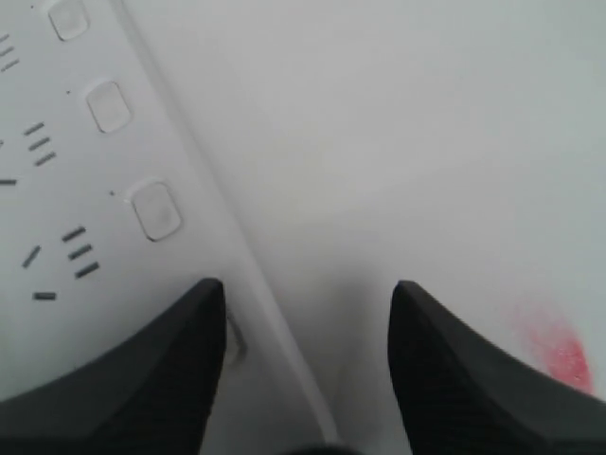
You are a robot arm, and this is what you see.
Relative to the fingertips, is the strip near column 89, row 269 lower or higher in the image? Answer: Higher.
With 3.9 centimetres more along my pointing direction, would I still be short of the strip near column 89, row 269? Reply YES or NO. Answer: NO.
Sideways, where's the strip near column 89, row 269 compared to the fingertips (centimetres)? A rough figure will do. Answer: left 6
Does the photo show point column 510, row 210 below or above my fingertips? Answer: Above.
